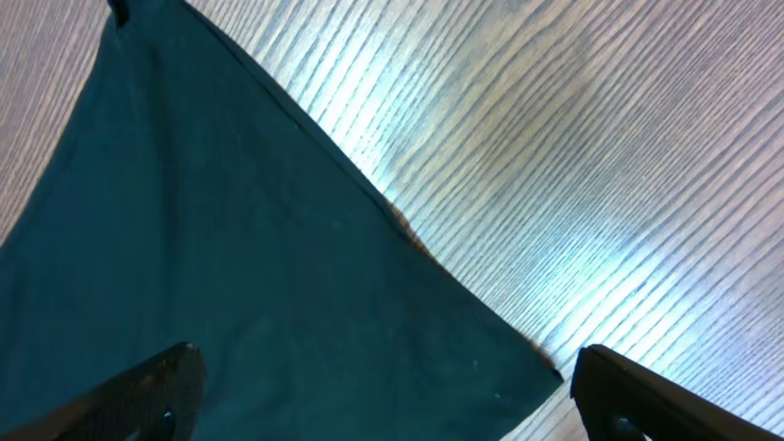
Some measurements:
**Question:** The dark fabric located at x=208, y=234 sideways from the fingers: how far?
**Answer:** 14.0 centimetres left, roughly.

**Question:** tcp to the dark fabric along the approach axis, how far
**Answer:** Still 20.0 centimetres.

